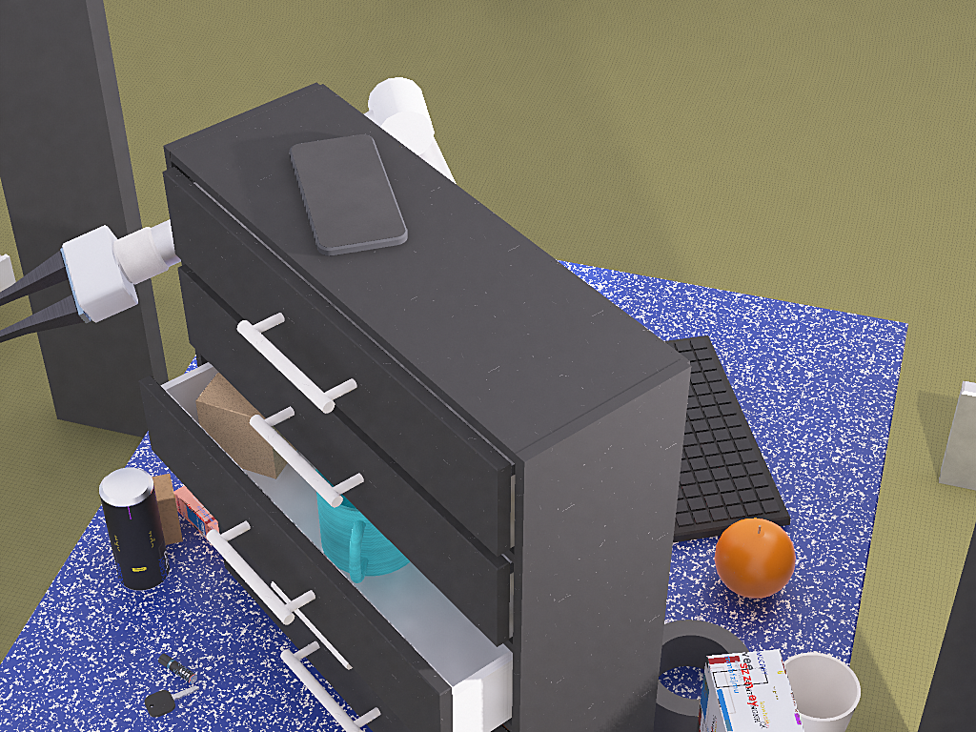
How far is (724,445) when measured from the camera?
188.8 cm

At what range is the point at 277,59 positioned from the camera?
13.414ft

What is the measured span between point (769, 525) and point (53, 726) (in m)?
0.727

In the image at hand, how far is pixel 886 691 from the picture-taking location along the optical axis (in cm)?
270.9

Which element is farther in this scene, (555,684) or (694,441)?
(694,441)

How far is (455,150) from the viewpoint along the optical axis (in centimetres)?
381.0

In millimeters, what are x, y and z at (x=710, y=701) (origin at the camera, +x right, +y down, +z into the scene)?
(192, 289, 1477)

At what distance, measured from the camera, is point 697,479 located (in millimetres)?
1850

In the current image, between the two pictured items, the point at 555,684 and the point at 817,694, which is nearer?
the point at 555,684

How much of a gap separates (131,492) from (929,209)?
239.8 cm

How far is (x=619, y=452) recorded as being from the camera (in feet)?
4.036

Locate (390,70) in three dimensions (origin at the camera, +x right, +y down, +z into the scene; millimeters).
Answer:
(-231, -700, 4054)

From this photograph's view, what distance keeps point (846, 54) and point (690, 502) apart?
99.50 inches

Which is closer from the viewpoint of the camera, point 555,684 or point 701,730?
point 555,684

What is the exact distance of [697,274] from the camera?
137.11 inches

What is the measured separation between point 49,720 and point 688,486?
0.699 m

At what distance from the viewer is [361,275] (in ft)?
4.290
